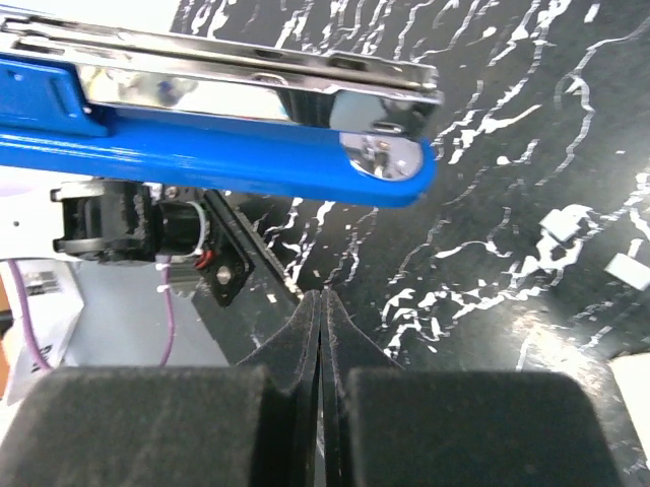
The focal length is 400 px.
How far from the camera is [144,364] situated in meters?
0.571

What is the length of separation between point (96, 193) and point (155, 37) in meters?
0.314

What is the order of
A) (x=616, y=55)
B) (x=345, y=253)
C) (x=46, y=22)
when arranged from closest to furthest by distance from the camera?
(x=46, y=22) → (x=616, y=55) → (x=345, y=253)

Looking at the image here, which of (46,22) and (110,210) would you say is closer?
(46,22)

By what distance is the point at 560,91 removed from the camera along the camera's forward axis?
244 mm

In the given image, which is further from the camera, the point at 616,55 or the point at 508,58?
the point at 508,58

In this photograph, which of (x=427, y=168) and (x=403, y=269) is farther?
(x=403, y=269)

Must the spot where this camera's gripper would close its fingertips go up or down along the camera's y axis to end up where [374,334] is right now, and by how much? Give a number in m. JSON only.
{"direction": "down", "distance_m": 0.051}

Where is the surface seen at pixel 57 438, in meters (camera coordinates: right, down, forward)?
(-0.020, 0.014, 0.029)

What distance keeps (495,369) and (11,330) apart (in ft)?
2.779

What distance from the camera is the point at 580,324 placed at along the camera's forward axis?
0.773 ft

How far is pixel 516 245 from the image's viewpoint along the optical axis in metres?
0.259

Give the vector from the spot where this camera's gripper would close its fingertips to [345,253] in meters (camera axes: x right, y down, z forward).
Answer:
(0.019, -0.015, 0.197)

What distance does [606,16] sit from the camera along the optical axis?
0.754ft

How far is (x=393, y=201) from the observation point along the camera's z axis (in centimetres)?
12.7

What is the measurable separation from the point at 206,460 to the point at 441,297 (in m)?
0.279

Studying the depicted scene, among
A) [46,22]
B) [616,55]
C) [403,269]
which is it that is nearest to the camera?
[46,22]

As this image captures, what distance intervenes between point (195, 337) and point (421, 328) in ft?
0.996

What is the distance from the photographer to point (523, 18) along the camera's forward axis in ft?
0.845

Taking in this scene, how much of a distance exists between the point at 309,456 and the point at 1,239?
15.78 inches

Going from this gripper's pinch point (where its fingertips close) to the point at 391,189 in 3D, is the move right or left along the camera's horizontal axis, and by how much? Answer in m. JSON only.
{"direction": "right", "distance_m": 0.022}

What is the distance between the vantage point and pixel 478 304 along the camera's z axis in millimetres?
274

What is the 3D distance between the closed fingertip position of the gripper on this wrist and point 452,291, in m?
0.165

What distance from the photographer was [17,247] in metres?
0.347

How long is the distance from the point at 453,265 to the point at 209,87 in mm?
230

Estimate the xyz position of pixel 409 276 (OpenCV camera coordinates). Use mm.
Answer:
(65, 22, 307)

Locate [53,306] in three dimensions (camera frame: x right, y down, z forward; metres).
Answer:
(-0.468, 0.102, 0.678)
